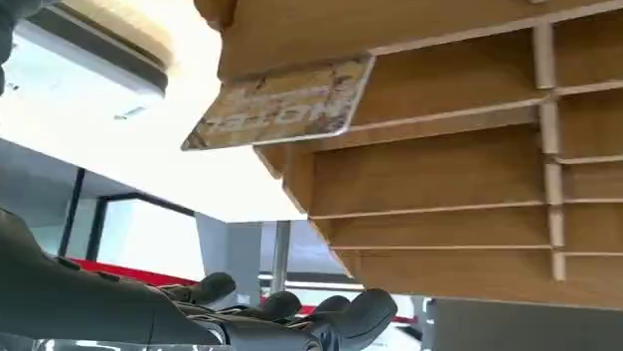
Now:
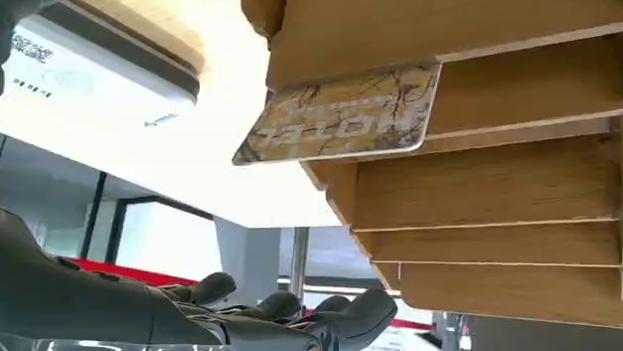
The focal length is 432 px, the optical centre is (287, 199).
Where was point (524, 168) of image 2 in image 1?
[464, 156]
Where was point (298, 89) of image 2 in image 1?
[246, 81]
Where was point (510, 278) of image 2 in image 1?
[458, 262]
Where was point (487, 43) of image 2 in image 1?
[411, 37]
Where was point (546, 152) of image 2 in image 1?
[484, 141]
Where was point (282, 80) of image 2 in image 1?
[232, 72]
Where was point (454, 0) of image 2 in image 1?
out of view
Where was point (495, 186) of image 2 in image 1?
[438, 173]
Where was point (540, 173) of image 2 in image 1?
[477, 161]
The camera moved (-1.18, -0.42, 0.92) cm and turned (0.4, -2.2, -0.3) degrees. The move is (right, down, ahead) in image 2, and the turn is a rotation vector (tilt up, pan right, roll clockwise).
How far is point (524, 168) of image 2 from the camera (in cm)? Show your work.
In image 1: (464, 156)
Lens distortion: small
With the camera's turn undone = (464, 156) rotated by (-0.4, 2.2, 0.3) degrees = (484, 159)
Disparity in x = 484 - 524 = -40 px
Pixels from centre = 484 - 287 = 197 px
Depth = (focal length · move right - pixels from centre · move ahead) / disparity = (432 · (-1.18) - 197 · 0.92) / (-40) = (-509.76 - 181.24) / (-40) = -691 / (-40) = 17.3 cm
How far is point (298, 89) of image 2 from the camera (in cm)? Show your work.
In image 1: (246, 81)
Lens distortion: small
With the camera's turn undone = (246, 81) rotated by (-0.4, 2.2, 0.3) degrees = (263, 84)
Disparity in x = 263 - 298 = -35 px
Pixels from centre = 263 - 287 = -24 px
Depth = (focal length · move right - pixels from centre · move ahead) / disparity = (432 · (-1.18) - (-24) · 0.92) / (-35) = (-509.76 - (-22.08)) / (-35) = -487.68 / (-35) = 13.9 cm
